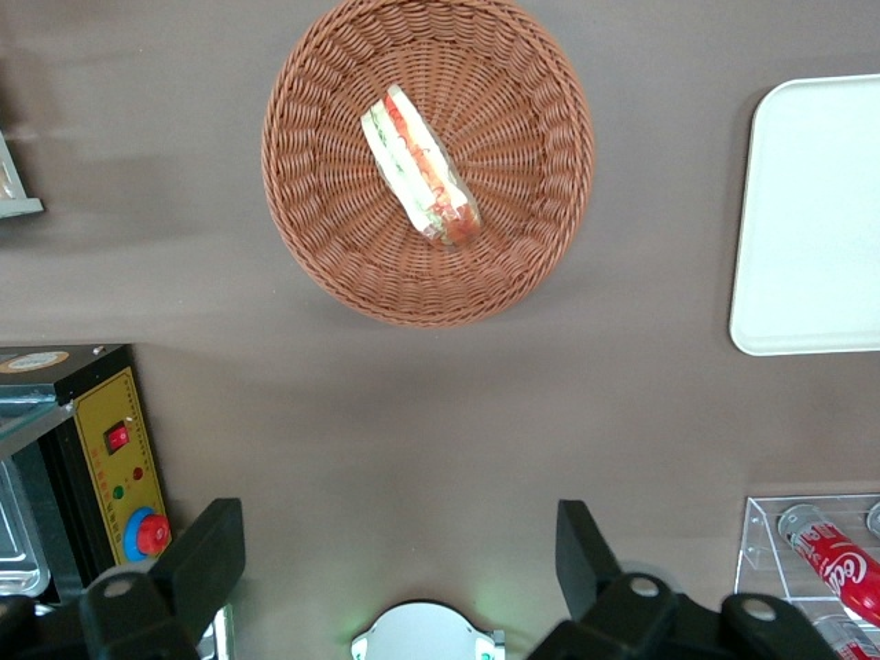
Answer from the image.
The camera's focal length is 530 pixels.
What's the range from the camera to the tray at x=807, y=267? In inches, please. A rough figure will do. roughly 21in
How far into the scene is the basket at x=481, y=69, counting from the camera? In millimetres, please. roughly 481mm
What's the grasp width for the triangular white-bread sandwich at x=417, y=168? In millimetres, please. roughly 53mm
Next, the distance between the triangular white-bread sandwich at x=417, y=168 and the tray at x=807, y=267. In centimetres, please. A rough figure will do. roughly 41cm
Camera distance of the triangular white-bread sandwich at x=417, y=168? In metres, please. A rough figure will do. roughly 0.43m
